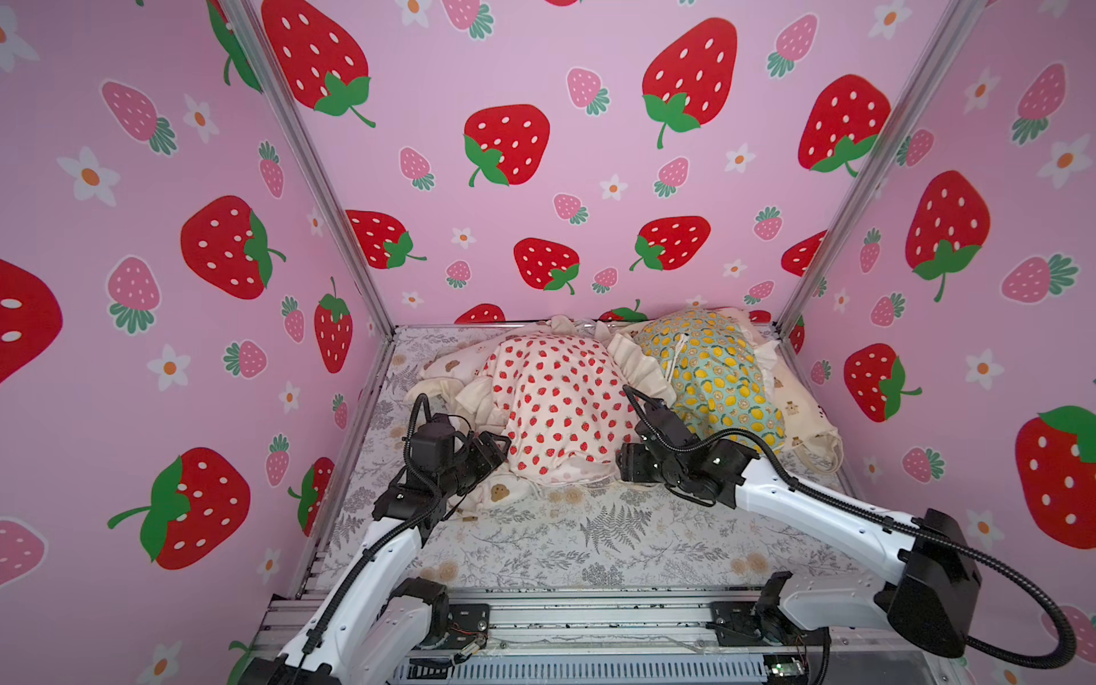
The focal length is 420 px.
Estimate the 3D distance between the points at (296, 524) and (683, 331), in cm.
91.8
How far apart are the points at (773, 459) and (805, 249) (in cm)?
77.5
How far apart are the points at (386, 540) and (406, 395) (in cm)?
54.7
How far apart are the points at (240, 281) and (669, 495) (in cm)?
91.4
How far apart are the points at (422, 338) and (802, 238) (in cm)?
106.8
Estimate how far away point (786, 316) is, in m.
1.23
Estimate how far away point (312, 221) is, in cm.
92.0
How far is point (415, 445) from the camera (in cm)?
61.6
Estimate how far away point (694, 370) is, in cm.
85.2
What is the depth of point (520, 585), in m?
0.81
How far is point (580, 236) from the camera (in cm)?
106.0
